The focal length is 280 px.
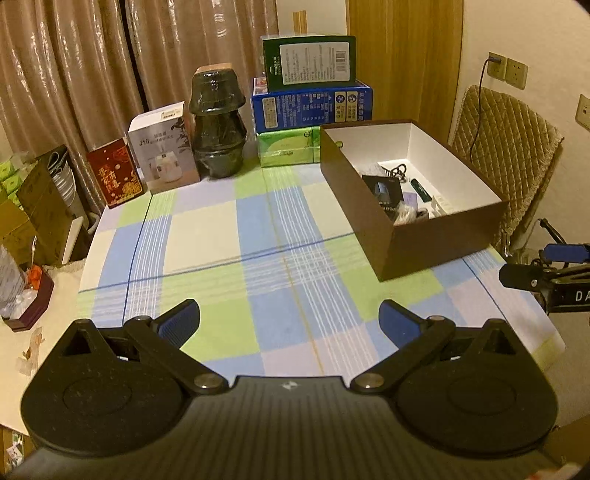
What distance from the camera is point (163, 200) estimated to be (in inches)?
23.87

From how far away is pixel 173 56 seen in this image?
1.163 meters

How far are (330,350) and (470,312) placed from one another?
0.225 metres

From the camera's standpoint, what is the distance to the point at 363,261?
0.441 metres

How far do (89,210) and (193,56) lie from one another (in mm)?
1164

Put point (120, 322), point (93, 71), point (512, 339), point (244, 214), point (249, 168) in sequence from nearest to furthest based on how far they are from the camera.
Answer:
point (512, 339), point (120, 322), point (244, 214), point (249, 168), point (93, 71)

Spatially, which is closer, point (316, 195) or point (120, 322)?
point (120, 322)

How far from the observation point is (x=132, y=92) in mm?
1173

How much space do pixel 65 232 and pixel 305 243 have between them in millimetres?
1286

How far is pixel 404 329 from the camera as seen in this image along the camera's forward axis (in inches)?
4.04

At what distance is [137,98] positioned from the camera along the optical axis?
121.0 cm

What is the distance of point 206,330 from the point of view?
14.39 inches

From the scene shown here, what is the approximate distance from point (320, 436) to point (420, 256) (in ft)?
1.270

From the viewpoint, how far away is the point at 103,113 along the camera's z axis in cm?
119.6

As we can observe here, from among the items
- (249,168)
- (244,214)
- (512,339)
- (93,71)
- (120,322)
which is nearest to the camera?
(512,339)

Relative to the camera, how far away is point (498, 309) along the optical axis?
13.10 inches

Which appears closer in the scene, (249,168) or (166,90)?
(249,168)

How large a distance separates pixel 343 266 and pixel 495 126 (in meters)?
0.766

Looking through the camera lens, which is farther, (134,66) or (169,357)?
(134,66)

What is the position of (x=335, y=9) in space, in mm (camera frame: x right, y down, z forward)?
(141, -699, 631)

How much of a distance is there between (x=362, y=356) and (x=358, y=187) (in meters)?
0.250

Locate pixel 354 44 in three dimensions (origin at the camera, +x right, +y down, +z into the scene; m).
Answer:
(0.139, -0.413, 0.480)

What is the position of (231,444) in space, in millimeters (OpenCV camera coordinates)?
(-11, 40, 40)
